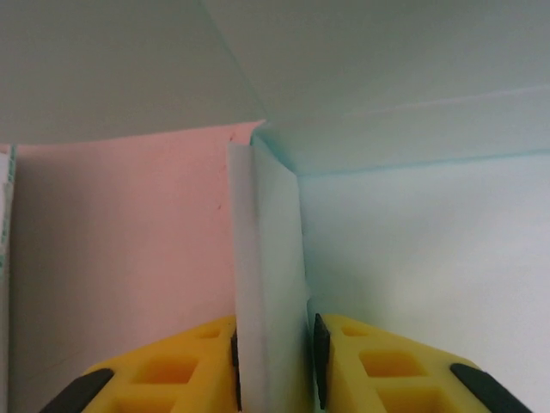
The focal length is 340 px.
is the camera less than 15cm away from pixel <22, 216>
(yes/no)
=> Yes.
Need depth of pixel <276, 296> from the camera. Tell me briefly.
=> Around 7.3cm.
How far is pixel <24, 208> from where the picture was taken? Tell me briefly.
=> 12.0cm or so.
For this image, determine the depth of pixel <205, 219>. Tell me briefly.
=> 10.6cm or so.
Is pixel <71, 159> located more distant from the camera compared to pixel <346, 361>? (yes/no)
=> Yes.
What depth does the camera see pixel <49, 291> at? Tell me briefly.
=> It's about 11.5cm away.
